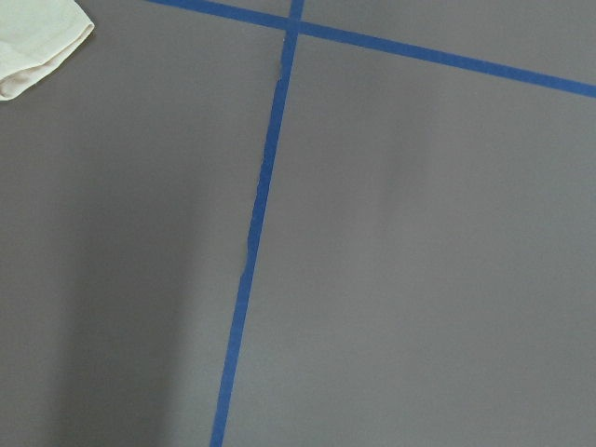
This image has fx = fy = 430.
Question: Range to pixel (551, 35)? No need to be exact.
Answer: approximately 14 in

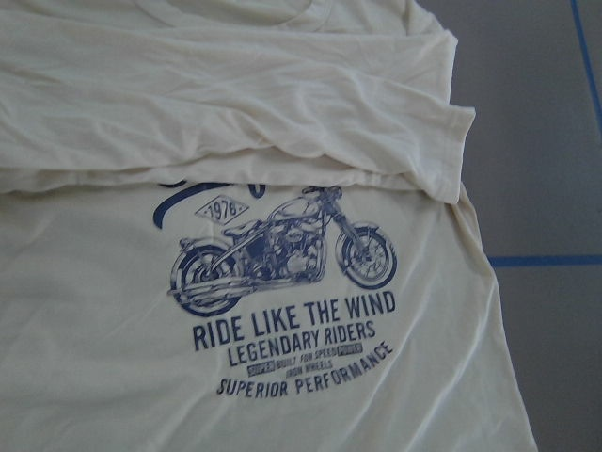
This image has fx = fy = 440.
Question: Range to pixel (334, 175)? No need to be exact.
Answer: approximately 14 in

